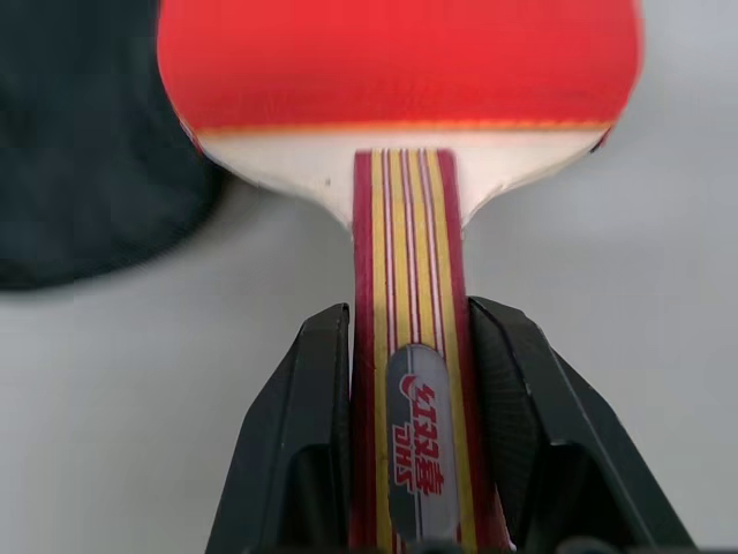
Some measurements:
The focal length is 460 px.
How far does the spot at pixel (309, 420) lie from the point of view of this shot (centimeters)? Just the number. 6.2
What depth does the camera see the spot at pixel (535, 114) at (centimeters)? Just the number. 11.2
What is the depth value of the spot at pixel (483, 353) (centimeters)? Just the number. 8.1
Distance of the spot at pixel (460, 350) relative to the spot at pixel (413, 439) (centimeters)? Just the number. 1.8
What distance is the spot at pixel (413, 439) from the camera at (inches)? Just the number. 2.9
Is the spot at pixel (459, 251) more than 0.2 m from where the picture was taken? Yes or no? No.
